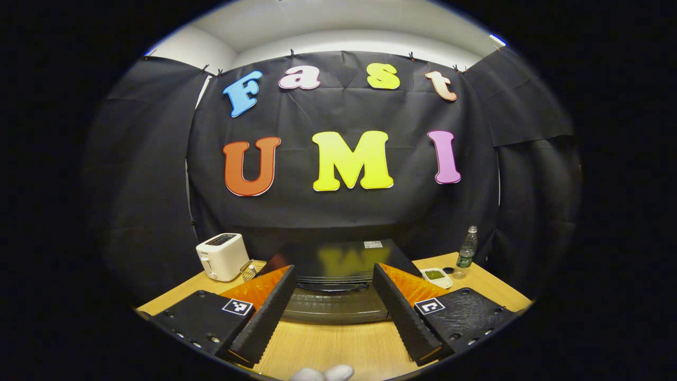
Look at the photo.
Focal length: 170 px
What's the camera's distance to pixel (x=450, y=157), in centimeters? I'd estimate 65.3 centimeters.
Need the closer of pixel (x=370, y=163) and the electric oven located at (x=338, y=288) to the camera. Going with the electric oven located at (x=338, y=288).
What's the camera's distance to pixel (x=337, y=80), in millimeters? Its depth is about 690 millimeters.
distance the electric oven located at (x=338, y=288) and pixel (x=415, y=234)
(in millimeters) Somewhere around 551 millimeters.
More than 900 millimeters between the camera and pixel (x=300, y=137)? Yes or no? no
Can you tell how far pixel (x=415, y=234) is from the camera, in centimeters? 67.0 centimeters.
